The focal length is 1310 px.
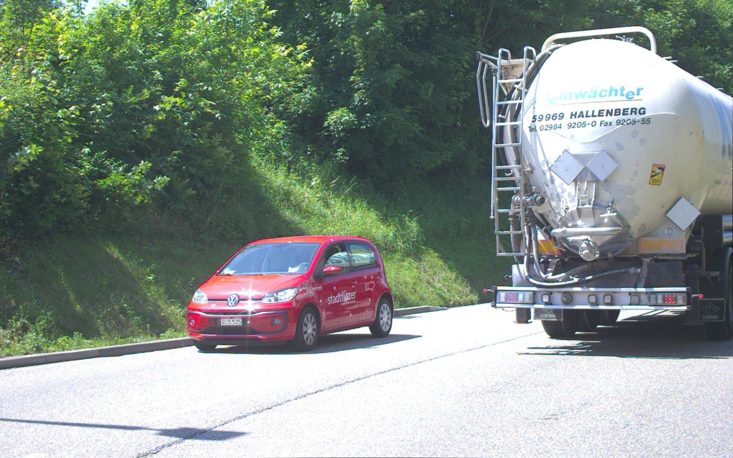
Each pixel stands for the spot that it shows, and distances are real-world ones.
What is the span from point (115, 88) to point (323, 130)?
10740 millimetres

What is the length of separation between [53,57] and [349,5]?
8890 mm

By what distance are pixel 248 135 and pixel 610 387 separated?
13.2m

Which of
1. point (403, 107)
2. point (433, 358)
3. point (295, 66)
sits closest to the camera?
point (433, 358)

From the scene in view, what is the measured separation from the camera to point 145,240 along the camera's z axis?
21.5 meters

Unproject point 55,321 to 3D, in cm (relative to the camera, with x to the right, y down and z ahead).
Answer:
(-408, 128, 1733)

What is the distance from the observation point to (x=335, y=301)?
16934mm

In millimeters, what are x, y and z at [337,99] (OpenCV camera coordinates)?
(-631, -2996, 31451)

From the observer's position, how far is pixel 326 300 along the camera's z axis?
16.7m

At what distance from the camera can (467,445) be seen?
960cm

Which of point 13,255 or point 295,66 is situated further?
point 295,66

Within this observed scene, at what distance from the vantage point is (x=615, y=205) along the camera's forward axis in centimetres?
1486

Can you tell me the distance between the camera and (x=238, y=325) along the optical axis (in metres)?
16.8

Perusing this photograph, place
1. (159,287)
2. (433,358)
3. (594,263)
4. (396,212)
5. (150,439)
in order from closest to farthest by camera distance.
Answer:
(150,439)
(594,263)
(433,358)
(159,287)
(396,212)

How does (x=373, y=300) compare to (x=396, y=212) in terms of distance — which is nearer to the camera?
(x=373, y=300)

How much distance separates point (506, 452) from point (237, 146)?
1622cm

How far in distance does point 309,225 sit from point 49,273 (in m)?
9.17

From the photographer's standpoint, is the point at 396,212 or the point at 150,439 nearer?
the point at 150,439

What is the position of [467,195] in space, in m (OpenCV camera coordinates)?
(2.85, -0.80, 36.18)

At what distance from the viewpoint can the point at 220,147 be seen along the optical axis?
23.5m

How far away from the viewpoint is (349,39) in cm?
3223

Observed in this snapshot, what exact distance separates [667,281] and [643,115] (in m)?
1.89

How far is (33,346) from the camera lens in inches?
654
